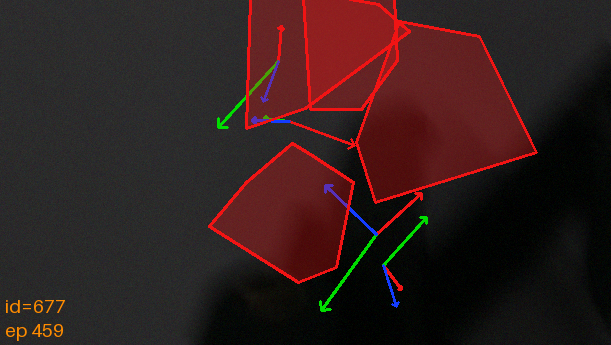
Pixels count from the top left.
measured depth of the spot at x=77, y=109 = 12.3 centimetres
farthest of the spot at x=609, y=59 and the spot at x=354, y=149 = the spot at x=609, y=59
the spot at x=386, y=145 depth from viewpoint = 8.6 centimetres
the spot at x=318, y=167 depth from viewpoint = 11.4 centimetres
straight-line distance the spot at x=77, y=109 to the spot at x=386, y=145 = 5.7 centimetres
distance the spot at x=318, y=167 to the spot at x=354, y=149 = 2.9 centimetres
